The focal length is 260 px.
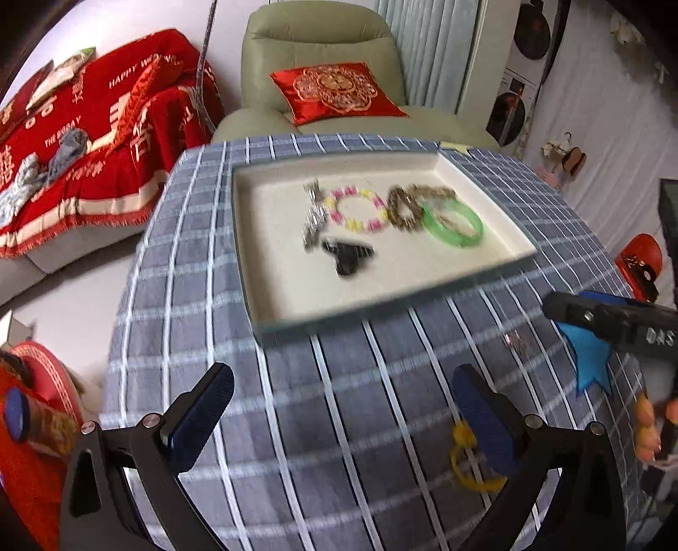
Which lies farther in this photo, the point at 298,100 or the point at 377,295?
the point at 298,100

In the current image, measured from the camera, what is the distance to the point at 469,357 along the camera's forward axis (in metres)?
0.182

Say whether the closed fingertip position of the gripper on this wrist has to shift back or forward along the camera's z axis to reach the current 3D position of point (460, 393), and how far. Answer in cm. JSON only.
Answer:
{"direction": "back", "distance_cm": 3.5}

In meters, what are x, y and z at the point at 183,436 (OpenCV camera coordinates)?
(-0.049, 0.046, 0.061)

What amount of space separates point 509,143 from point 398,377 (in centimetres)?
231.2

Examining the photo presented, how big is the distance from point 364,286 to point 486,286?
123 millimetres

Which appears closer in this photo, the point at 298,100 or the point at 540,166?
the point at 298,100

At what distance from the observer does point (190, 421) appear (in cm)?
6.6

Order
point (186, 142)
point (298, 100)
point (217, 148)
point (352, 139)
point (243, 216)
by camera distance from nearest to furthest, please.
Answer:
point (243, 216) → point (217, 148) → point (352, 139) → point (186, 142) → point (298, 100)

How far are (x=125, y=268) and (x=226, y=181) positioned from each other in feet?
3.109

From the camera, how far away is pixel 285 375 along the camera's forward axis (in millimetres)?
164

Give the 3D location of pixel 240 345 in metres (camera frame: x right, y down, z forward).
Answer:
(-0.072, 0.040, 0.173)

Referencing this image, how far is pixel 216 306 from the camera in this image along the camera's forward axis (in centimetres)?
19.0

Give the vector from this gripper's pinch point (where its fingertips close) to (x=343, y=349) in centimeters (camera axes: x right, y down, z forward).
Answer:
(0.1, 0.7, 4.8)

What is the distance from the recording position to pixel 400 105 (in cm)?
104.3

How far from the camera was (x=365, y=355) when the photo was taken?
17.8 centimetres

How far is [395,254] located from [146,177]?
31.77 inches

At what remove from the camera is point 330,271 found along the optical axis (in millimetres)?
215

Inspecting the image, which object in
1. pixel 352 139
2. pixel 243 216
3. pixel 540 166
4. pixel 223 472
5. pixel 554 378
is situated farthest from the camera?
pixel 540 166

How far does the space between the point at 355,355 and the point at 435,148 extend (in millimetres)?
444

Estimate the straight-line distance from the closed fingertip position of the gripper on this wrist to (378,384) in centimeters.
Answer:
5.1

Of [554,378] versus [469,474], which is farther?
[554,378]

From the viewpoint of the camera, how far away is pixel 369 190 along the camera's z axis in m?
0.281

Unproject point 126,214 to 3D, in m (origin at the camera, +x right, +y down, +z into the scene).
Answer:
(-0.746, -0.260, 0.646)

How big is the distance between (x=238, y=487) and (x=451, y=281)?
20.3 cm

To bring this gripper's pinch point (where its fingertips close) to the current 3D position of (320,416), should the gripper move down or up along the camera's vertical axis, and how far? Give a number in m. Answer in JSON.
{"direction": "down", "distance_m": 0.044}

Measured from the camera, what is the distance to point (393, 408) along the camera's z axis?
0.156m
